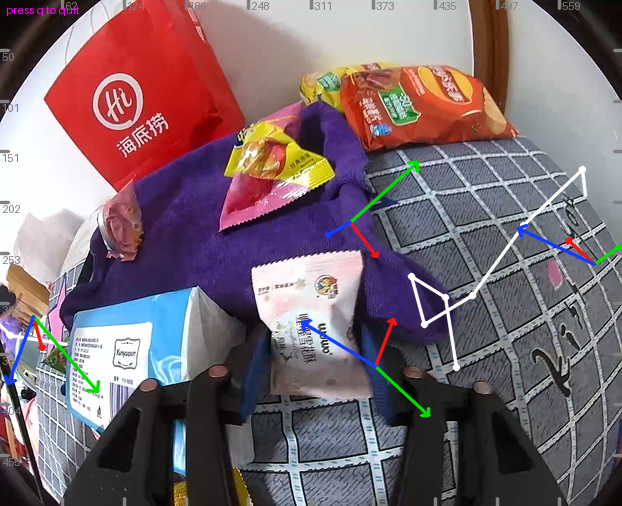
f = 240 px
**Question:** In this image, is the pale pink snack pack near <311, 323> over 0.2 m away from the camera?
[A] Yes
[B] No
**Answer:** B

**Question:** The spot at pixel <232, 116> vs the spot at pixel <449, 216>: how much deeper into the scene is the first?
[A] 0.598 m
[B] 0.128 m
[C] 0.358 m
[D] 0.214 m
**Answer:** B

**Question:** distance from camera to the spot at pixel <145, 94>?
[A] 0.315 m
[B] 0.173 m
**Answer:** B

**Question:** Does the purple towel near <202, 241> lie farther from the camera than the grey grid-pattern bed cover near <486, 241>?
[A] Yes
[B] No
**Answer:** A

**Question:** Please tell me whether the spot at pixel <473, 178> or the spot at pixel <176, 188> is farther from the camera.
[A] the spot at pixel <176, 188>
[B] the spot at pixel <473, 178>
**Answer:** A

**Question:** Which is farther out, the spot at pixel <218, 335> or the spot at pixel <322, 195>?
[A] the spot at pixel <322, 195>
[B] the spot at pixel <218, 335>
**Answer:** A

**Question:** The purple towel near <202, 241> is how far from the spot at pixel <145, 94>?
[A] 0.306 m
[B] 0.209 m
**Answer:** B

